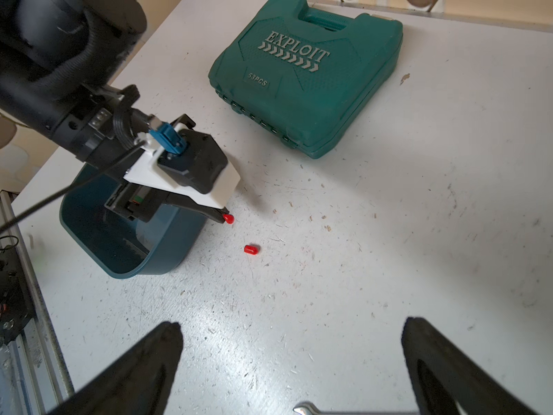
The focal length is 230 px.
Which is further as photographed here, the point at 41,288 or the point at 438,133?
the point at 41,288

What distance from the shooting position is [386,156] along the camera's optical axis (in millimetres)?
283

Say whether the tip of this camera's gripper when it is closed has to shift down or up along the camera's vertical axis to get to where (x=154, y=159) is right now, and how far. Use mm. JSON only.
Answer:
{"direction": "up", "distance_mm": 83}

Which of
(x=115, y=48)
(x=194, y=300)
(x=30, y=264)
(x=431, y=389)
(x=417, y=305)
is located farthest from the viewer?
(x=30, y=264)

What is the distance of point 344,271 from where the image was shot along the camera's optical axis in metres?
0.259

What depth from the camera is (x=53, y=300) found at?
41.9cm

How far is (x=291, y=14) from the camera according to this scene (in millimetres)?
343

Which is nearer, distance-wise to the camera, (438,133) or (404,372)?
(404,372)

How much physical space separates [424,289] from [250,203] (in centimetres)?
22.9

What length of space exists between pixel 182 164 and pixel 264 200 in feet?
0.544

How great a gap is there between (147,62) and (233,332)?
606 mm

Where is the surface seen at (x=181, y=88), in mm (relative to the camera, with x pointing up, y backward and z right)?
(231, -487, -196)

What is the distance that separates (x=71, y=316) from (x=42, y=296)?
0.324ft

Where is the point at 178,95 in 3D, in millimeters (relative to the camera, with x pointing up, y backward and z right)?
(213, -481, -200)

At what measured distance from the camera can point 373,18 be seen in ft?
0.957

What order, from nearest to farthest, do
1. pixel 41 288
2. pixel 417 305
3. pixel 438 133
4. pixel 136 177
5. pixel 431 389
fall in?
pixel 431 389 < pixel 136 177 < pixel 417 305 < pixel 438 133 < pixel 41 288

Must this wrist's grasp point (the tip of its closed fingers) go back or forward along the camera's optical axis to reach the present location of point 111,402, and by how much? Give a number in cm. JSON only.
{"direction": "back", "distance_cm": 3.4}

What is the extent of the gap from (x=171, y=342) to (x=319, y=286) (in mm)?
197

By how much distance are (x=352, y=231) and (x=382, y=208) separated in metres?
0.042

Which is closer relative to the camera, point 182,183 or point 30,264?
point 182,183

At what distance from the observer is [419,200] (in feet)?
0.834

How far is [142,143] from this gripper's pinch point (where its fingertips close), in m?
0.176

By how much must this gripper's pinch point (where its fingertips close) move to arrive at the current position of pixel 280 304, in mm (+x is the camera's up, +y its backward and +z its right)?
(-57, -178, 1)

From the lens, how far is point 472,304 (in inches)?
8.26

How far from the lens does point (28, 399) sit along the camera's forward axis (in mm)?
366

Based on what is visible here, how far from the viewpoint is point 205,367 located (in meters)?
0.284

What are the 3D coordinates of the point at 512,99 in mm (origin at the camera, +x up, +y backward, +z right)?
(115, -251, 269)
